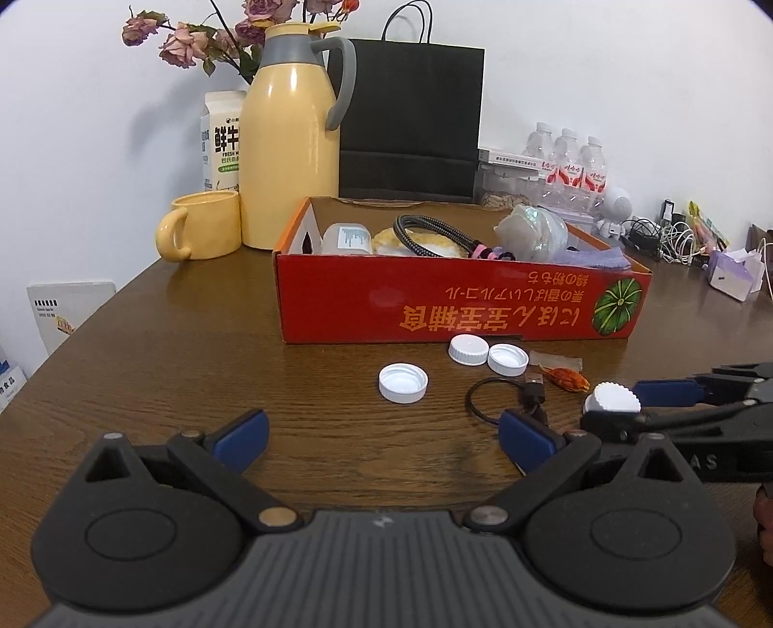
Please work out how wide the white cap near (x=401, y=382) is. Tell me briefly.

Close to 3.0 cm.

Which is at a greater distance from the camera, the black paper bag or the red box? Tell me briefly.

The black paper bag is further away.

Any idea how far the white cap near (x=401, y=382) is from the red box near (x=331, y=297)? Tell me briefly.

It's about 7.6 cm.

